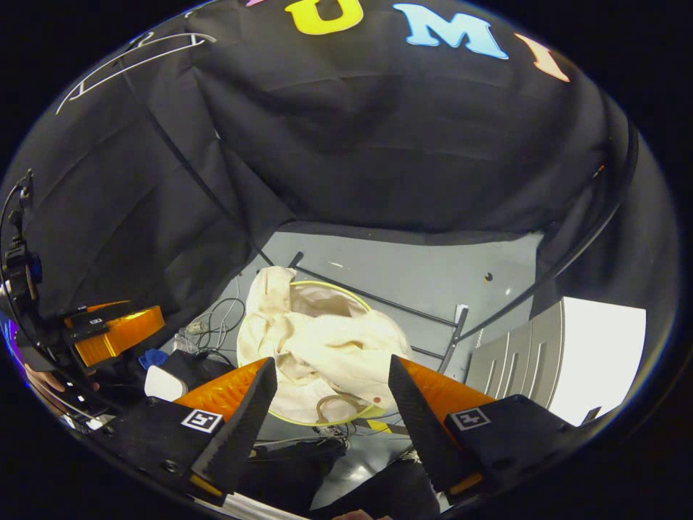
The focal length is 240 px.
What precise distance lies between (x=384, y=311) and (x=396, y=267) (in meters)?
0.271

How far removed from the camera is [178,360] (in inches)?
22.25

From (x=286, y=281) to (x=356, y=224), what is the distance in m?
0.760

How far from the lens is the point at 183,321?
1.167m

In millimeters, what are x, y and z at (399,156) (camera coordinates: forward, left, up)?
(840, -220, 477)

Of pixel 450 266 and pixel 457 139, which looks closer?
pixel 457 139

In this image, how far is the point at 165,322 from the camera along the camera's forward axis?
1.047 meters

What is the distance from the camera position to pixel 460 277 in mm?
1057

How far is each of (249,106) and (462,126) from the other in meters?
0.837

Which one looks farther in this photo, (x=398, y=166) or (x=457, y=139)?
(x=398, y=166)

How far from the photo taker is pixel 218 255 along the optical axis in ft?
4.154

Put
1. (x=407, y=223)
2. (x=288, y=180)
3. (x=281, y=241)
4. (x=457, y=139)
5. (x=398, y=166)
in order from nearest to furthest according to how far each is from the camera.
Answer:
(x=457, y=139) < (x=398, y=166) < (x=288, y=180) < (x=407, y=223) < (x=281, y=241)

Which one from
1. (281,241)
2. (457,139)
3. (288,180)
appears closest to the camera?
(457,139)

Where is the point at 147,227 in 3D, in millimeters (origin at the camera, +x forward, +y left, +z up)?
(872, 1037, 203)

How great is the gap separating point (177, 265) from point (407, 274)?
1.302 m

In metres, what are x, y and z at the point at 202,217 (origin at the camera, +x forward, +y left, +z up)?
(1.043, 0.761, 0.266)

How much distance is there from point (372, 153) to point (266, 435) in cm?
145.5

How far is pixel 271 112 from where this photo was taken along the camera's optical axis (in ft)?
2.424

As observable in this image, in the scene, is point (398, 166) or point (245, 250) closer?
point (398, 166)

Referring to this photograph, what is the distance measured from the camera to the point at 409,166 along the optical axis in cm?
87.3

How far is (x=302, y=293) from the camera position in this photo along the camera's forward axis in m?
0.653

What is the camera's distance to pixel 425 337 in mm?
904

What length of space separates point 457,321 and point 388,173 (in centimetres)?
80.0
